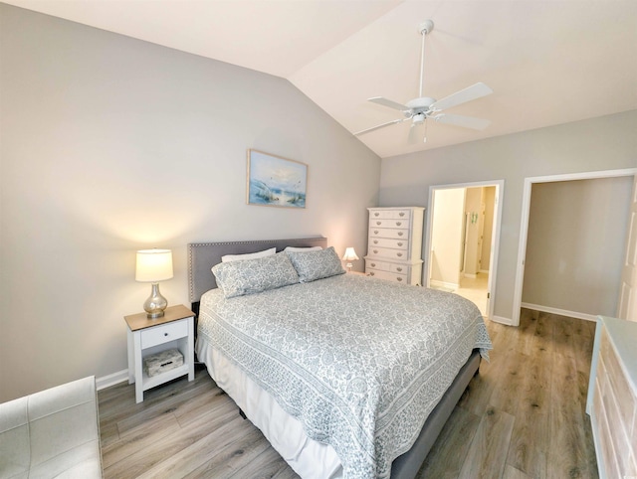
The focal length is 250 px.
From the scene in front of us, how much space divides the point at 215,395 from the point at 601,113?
4.90m

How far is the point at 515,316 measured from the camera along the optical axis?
3.45m

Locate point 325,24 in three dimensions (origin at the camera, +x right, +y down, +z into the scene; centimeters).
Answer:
(6, -183, 212)

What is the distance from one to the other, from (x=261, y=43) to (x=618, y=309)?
4.90 meters

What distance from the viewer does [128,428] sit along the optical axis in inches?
66.1

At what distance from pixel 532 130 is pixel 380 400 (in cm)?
396

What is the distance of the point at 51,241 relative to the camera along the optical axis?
1774 mm

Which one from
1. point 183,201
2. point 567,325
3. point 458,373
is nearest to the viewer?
point 458,373

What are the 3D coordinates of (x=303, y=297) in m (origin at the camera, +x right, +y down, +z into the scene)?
(-0.13, 0.51, 2.17)

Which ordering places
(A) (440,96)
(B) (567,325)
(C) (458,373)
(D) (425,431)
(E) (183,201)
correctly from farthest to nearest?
1. (B) (567,325)
2. (A) (440,96)
3. (E) (183,201)
4. (C) (458,373)
5. (D) (425,431)

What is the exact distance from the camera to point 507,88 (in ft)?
8.59

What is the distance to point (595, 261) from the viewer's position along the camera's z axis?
3.54m

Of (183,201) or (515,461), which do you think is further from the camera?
(183,201)

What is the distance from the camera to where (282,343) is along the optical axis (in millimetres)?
1466

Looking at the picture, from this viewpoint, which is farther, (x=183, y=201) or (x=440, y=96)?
(x=440, y=96)

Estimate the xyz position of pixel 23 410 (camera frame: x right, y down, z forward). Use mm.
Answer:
(-1205, 701, 1019)

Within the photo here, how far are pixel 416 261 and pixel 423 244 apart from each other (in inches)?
15.2

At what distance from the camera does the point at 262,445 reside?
1.57 meters

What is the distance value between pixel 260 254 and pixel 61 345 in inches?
66.3

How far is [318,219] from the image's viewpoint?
3.70 metres

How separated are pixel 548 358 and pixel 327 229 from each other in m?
2.97

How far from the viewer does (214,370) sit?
6.89 feet

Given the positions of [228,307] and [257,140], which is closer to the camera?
[228,307]
